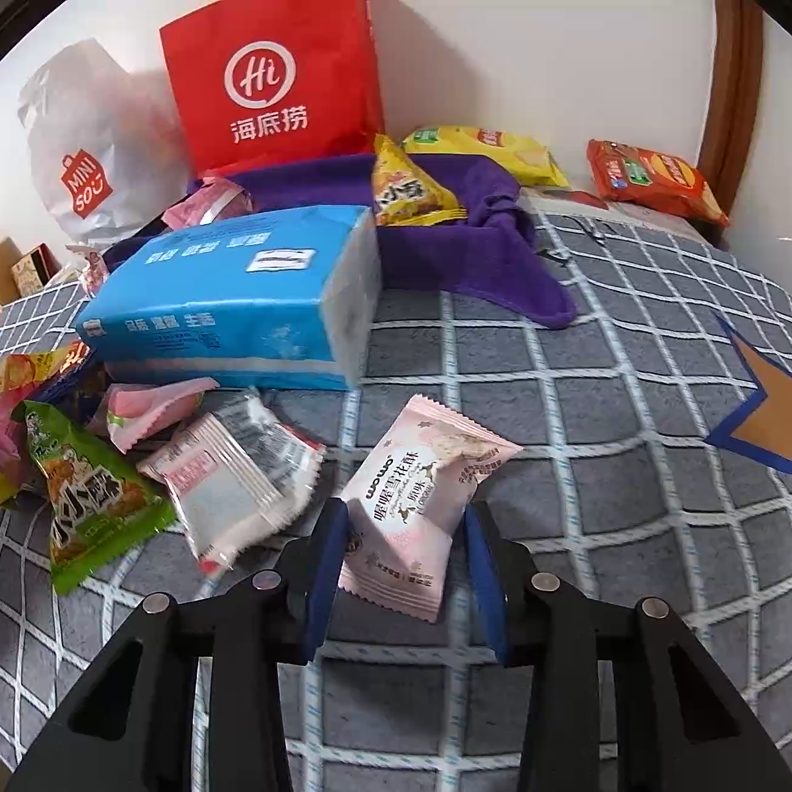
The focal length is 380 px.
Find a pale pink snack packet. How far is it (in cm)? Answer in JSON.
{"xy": [407, 499], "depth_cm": 11.2}
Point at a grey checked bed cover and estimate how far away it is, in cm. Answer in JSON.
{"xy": [617, 493], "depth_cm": 12.5}
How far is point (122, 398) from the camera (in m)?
0.120
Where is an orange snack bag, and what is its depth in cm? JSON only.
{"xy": [654, 180], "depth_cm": 30.8}
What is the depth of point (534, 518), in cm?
12.5
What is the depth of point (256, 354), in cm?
14.6
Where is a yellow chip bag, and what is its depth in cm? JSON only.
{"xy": [519, 155], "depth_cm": 32.3}
